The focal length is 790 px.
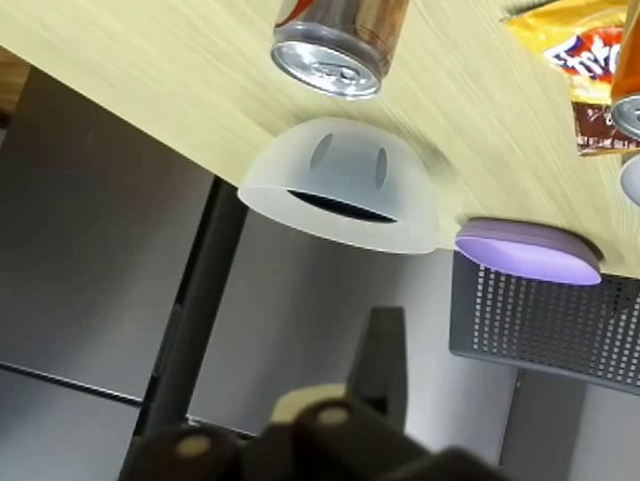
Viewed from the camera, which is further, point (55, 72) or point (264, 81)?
point (55, 72)

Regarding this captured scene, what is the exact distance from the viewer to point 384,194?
679 millimetres

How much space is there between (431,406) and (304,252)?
0.52 meters

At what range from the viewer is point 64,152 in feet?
7.66

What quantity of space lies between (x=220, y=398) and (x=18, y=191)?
84.6 cm

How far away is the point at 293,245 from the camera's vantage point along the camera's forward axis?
2102 millimetres

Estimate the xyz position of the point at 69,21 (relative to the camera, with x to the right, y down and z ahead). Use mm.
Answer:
(-198, -178, 697)

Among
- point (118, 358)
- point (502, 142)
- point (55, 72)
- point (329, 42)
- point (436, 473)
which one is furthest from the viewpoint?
point (118, 358)

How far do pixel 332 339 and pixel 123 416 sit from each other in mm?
543

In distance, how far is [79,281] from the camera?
2.19 metres

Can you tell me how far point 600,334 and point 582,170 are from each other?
69.3cm

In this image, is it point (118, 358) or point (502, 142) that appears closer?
point (502, 142)

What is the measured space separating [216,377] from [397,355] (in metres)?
2.03

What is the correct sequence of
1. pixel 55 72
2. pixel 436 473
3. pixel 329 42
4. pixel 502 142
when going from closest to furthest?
pixel 436 473
pixel 329 42
pixel 502 142
pixel 55 72

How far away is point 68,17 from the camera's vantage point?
2.267 ft

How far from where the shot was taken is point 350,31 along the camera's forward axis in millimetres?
338

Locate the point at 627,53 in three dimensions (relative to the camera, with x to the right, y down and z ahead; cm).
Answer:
(12.5, -7.7, 30.9)

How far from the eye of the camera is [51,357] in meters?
2.19

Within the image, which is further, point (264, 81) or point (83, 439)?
point (83, 439)

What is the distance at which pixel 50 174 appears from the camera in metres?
2.36

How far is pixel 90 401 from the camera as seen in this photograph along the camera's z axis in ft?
6.96

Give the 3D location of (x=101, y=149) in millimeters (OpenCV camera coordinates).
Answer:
(-555, -236, 2221)

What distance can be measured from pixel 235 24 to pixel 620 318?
2.877ft
